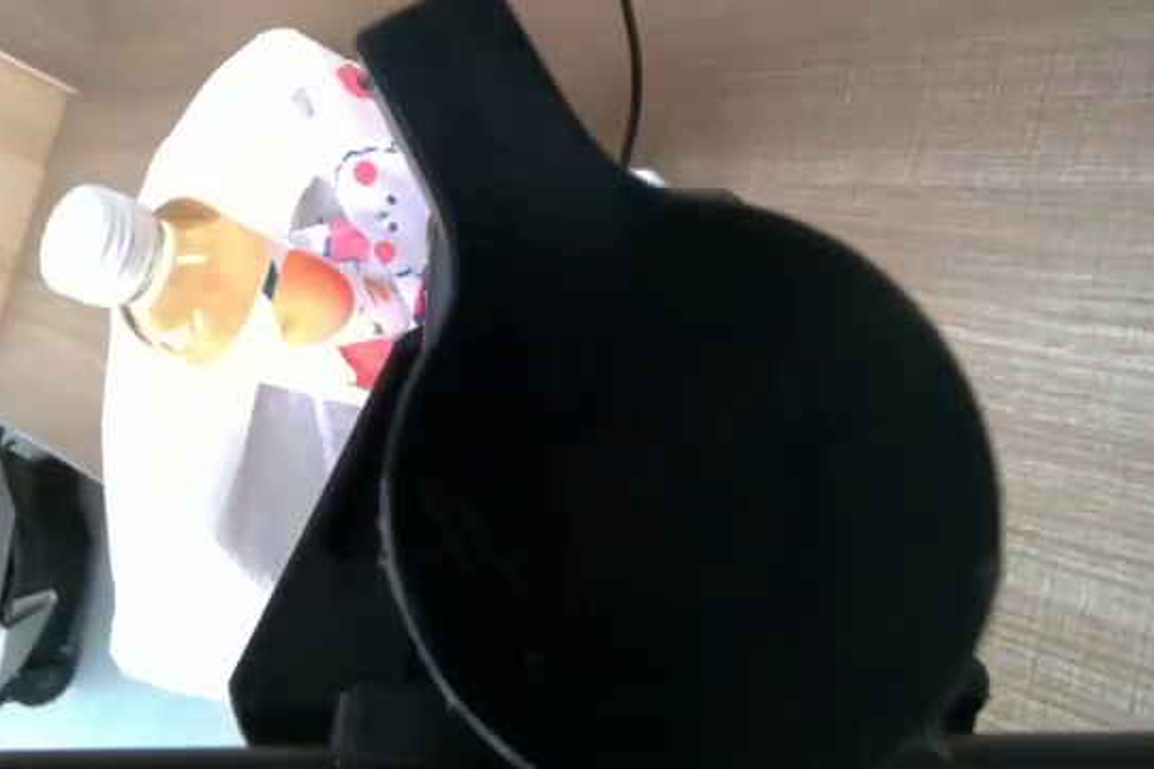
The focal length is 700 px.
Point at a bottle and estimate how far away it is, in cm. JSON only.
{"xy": [174, 265], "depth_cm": 25.0}
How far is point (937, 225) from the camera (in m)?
0.24
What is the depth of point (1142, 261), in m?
0.21
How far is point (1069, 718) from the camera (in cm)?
19.8
